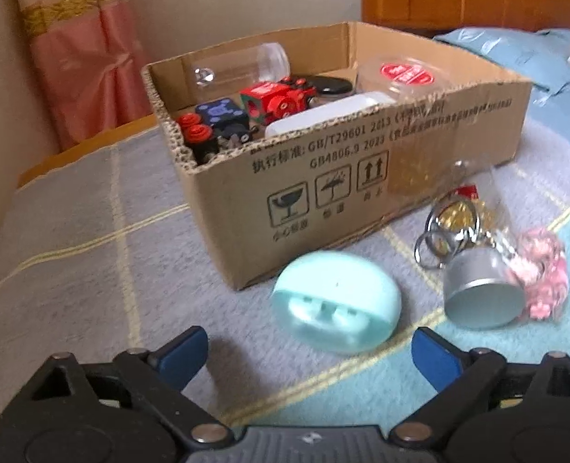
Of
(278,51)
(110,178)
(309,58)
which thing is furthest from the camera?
(309,58)

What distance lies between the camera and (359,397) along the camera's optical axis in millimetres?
134

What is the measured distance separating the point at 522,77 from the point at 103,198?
1.120 ft

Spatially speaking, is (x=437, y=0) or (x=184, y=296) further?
(x=437, y=0)

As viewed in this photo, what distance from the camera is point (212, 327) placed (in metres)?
0.17

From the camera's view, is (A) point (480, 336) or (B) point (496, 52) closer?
(A) point (480, 336)

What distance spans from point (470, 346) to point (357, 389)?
0.194 feet

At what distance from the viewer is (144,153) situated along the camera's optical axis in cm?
30.0

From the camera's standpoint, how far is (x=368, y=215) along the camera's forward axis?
0.626 feet

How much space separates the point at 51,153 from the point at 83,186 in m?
0.47

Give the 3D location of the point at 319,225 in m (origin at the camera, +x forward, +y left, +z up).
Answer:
(0.176, -0.017, 0.003)

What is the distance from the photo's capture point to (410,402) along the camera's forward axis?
12.9 cm

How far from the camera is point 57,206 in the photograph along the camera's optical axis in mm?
255

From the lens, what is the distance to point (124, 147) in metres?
0.32

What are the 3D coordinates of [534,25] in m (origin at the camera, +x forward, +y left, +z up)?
(1.033, -1.073, 0.939)

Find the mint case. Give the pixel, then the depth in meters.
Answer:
(339, 304), 0.146 meters

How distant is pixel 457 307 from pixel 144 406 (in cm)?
12.8

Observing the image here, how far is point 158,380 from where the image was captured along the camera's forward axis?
7.9cm
